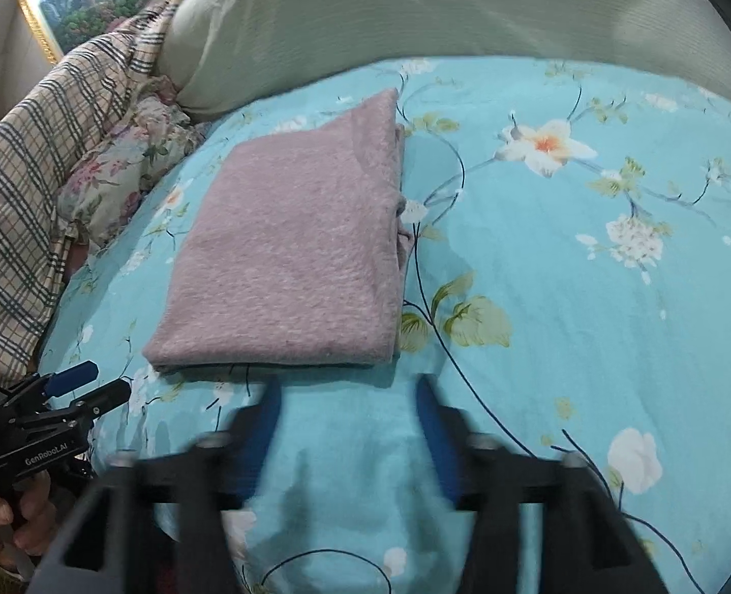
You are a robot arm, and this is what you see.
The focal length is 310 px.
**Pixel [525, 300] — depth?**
169 mm

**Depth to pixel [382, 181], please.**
208 mm

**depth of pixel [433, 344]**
178 mm

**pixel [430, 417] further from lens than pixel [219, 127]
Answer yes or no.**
No

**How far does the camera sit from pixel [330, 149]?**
281 mm

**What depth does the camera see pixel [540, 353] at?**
147 mm

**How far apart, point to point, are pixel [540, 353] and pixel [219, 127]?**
705 mm

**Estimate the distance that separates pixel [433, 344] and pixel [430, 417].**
84 mm

